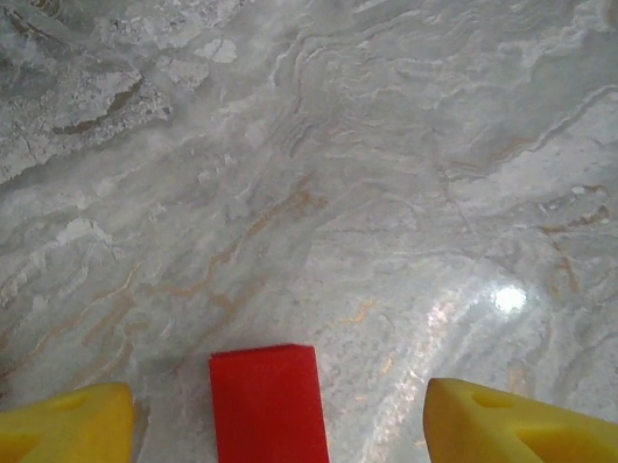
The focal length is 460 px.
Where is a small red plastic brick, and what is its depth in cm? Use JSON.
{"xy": [271, 437], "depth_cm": 13.0}
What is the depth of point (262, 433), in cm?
13.0
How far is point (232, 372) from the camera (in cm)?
13.2
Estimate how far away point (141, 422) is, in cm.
15.5
